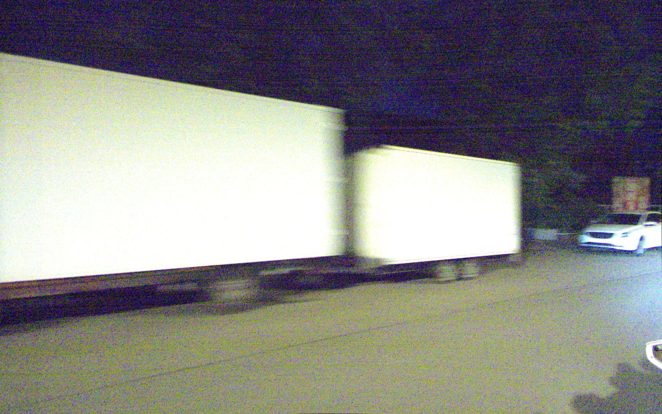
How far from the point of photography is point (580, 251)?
13.0 meters

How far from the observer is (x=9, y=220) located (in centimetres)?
375

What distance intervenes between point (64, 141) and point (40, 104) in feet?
1.47

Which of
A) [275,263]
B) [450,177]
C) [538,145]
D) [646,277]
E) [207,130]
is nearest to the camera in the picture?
[207,130]

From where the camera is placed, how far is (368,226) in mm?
6815

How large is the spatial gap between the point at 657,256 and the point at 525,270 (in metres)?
6.92

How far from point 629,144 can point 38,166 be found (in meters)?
41.5

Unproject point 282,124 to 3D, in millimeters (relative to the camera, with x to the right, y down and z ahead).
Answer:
(-805, -1286, 5351)

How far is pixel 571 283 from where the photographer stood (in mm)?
7237

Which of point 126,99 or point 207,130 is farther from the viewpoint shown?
point 207,130

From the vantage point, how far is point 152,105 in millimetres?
4429

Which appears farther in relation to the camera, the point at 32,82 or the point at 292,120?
the point at 292,120

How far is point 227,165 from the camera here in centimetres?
491

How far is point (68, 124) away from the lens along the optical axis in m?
4.01

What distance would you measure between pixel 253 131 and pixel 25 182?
273 centimetres

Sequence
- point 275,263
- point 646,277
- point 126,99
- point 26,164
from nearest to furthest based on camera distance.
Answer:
point 26,164, point 126,99, point 275,263, point 646,277

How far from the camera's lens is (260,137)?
17.0 feet

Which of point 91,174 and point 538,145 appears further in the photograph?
point 538,145

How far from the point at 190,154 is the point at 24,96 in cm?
180

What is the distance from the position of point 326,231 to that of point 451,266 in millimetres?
3448

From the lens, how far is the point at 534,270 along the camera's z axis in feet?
28.9

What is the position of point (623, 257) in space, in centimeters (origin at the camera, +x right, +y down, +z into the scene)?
(955, 153, 1119)

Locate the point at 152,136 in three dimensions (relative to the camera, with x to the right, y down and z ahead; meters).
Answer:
(-2.38, -0.92, 4.46)
